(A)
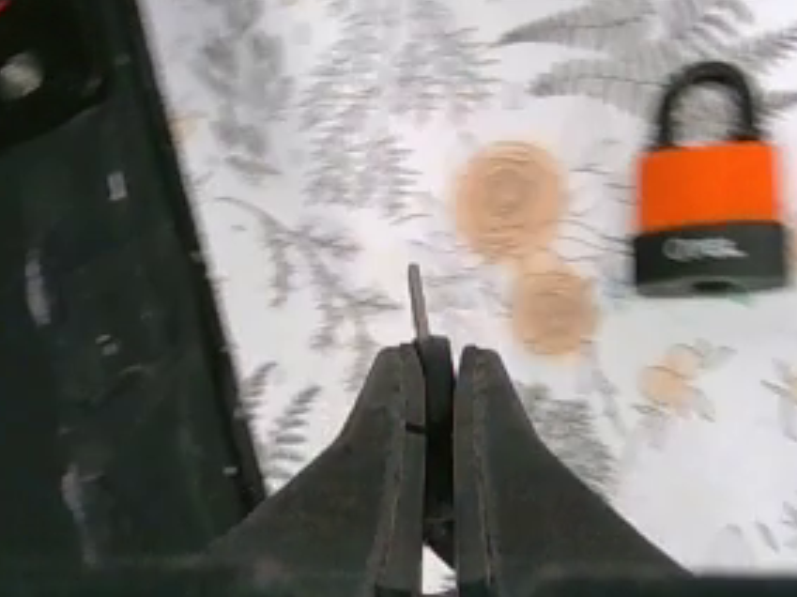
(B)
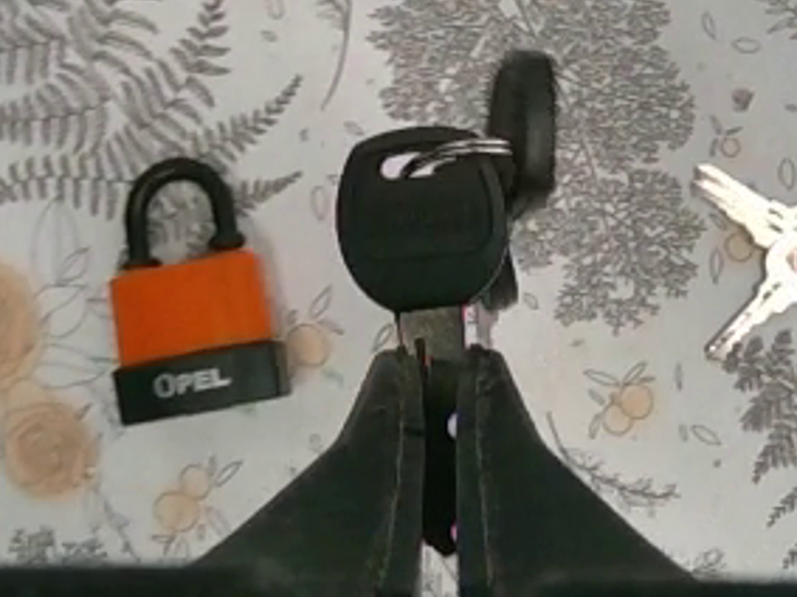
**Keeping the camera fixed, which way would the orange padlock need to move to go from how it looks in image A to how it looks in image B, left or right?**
left

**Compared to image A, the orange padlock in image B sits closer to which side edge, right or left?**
left

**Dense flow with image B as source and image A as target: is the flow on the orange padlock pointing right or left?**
right

